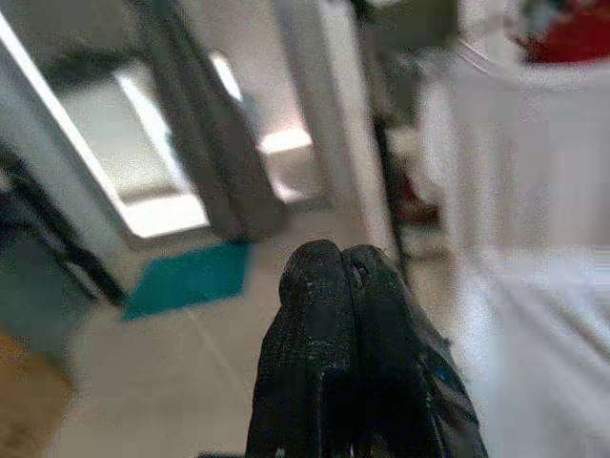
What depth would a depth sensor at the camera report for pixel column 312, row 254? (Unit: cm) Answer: Around 8.7 cm.
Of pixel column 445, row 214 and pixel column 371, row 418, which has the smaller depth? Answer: Pixel column 371, row 418.
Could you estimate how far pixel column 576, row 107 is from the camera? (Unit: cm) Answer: Around 46.9 cm.
